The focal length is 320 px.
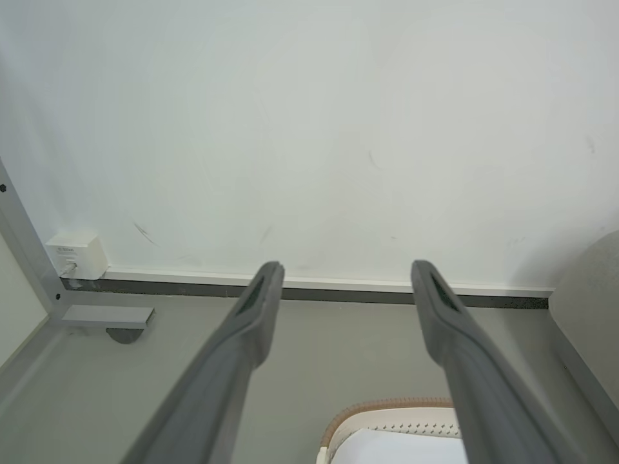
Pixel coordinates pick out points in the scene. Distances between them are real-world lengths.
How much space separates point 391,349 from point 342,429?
0.305 m

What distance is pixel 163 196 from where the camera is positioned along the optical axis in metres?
0.661

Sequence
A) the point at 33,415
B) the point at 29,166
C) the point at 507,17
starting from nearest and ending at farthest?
1. the point at 507,17
2. the point at 33,415
3. the point at 29,166

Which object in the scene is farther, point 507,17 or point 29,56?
point 29,56

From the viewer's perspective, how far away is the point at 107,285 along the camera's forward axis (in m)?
0.772

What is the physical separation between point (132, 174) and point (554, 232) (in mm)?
903

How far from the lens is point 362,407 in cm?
40.2

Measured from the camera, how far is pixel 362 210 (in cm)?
65.4

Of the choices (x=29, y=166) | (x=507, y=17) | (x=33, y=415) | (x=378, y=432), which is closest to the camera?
(x=378, y=432)

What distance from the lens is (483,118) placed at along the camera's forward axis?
545 mm

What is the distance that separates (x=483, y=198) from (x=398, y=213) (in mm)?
178

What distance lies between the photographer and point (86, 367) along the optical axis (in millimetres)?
617

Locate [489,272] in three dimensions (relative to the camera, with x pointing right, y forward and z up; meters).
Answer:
(0.438, 0.722, -0.098)

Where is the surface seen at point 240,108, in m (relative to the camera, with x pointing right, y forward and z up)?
(-0.118, 0.566, 0.214)

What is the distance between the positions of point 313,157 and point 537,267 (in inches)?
23.70

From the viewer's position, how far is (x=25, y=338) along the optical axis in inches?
22.40

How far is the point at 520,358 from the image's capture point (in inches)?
25.23

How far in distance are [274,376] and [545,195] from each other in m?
0.666

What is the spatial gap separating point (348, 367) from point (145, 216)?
1.722 feet

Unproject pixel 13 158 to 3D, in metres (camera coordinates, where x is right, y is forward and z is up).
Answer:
(-0.562, 0.633, 0.141)

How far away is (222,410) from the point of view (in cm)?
6.4

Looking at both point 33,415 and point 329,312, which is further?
point 329,312

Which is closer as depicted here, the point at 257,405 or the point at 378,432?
the point at 378,432
